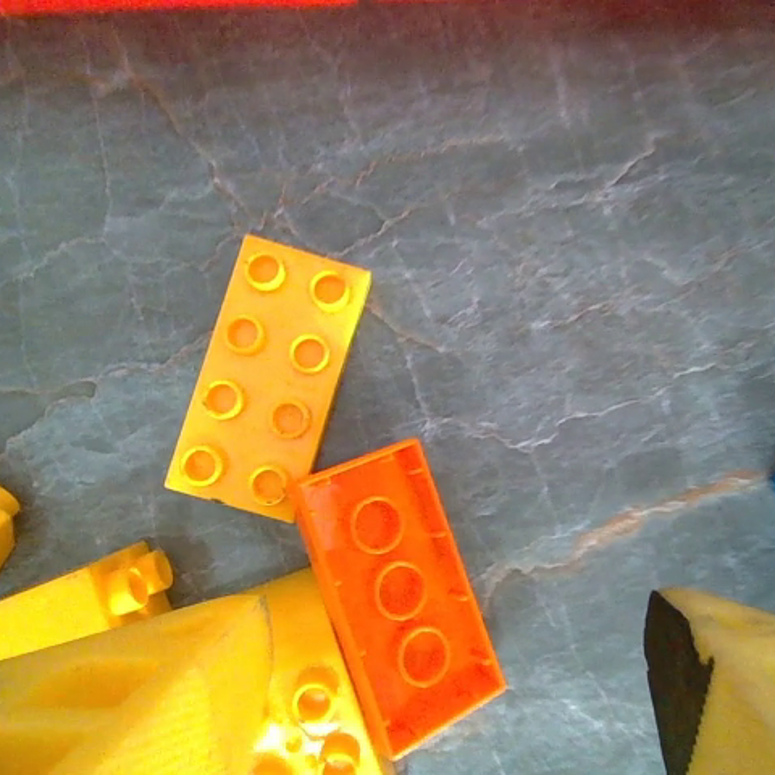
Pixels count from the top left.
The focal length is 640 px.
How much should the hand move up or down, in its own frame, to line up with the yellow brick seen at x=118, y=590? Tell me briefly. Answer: Shift 21 mm down.
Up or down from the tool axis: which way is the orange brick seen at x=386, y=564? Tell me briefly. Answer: The gripper should go down.
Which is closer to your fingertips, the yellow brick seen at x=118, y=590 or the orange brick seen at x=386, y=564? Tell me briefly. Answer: The orange brick is nearer.
